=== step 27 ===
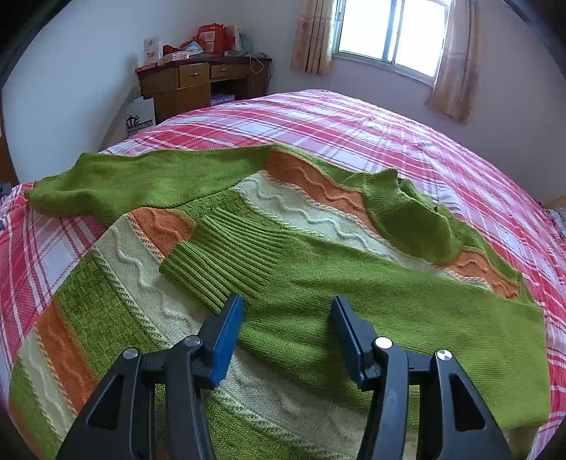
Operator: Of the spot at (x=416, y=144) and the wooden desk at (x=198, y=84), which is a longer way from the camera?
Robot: Of the spot at (x=416, y=144) and the wooden desk at (x=198, y=84), the more remote from the camera is the wooden desk at (x=198, y=84).
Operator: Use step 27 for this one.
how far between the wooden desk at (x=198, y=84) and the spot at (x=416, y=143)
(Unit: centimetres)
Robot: Straight-line distance, the wooden desk at (x=198, y=84) to the spot at (x=416, y=143): 141.0 cm.
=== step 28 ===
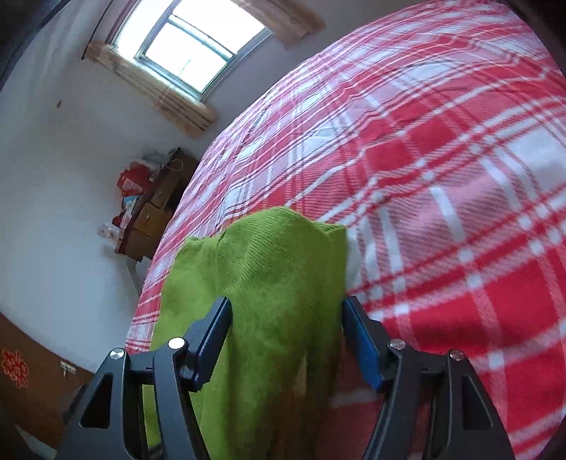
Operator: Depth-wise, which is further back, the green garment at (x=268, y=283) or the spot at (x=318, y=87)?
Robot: Given the green garment at (x=268, y=283) and the spot at (x=318, y=87), the farther one from the lens is the spot at (x=318, y=87).
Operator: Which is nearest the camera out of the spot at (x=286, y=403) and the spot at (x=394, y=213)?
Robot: Depth-wise, of the spot at (x=286, y=403) and the spot at (x=394, y=213), the nearer is the spot at (x=286, y=403).
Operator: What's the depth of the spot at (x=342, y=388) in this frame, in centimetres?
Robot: The spot at (x=342, y=388) appears at a camera distance of 8.7 cm.
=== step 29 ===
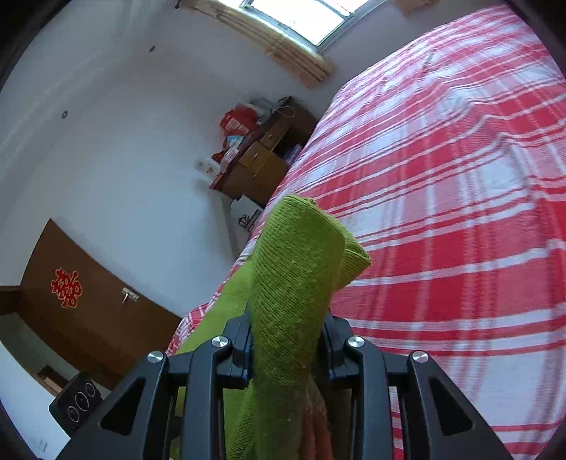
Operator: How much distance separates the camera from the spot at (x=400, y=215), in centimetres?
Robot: The distance between the lens and the spot at (x=400, y=215) is 18.6 cm.
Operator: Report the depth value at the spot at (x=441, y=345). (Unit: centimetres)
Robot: The distance from the camera to the spot at (x=441, y=345) is 9.5 cm.
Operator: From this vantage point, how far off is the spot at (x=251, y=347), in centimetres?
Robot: Along the camera's viewing axis, the spot at (x=251, y=347) is 7.8 cm out.
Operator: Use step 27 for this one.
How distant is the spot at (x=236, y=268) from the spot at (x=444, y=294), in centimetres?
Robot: The Euclidean distance from the spot at (x=444, y=294) to the spot at (x=236, y=268) measures 13.9 cm.
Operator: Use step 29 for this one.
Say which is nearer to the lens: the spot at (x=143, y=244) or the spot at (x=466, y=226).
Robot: Of the two, the spot at (x=143, y=244) and the spot at (x=466, y=226), the one nearest the camera is the spot at (x=466, y=226).
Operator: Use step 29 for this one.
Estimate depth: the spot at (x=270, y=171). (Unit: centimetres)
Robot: Seen from the camera, the spot at (x=270, y=171) lies at a depth of 161.0 cm.
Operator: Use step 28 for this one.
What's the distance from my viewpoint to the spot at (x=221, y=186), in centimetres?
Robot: The range from the camera to the spot at (x=221, y=186) is 41.0 cm.
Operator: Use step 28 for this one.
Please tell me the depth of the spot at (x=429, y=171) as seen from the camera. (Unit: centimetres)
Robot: The spot at (x=429, y=171) is at a depth of 10.4 cm.
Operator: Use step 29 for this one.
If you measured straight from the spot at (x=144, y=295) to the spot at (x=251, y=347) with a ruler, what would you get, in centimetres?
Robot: The actual distance between the spot at (x=144, y=295) and the spot at (x=251, y=347) is close to 180.9 cm.
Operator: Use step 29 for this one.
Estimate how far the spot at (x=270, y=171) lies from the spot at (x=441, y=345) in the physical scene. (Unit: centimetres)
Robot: A straight line from the spot at (x=441, y=345) to the spot at (x=270, y=171) would be 164.7 cm long.
